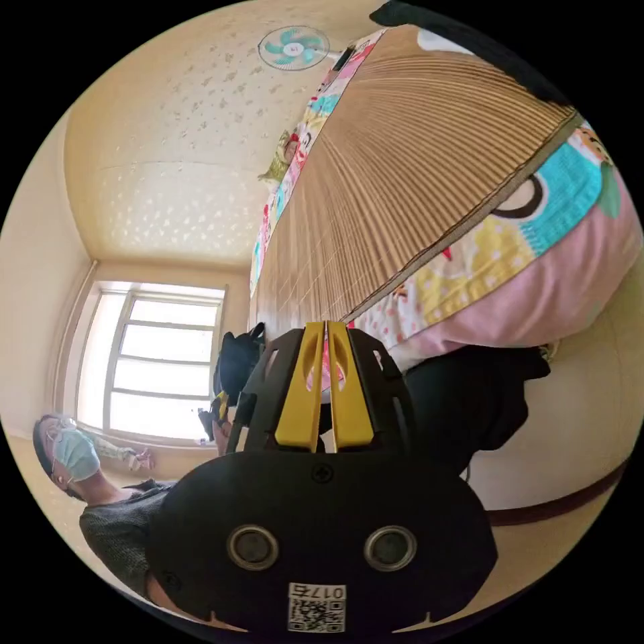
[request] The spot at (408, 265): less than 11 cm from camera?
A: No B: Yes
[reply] A: No
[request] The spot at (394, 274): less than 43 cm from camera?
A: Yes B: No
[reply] A: Yes
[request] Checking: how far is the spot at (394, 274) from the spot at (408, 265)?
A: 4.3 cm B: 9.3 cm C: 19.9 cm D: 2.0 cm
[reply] D: 2.0 cm
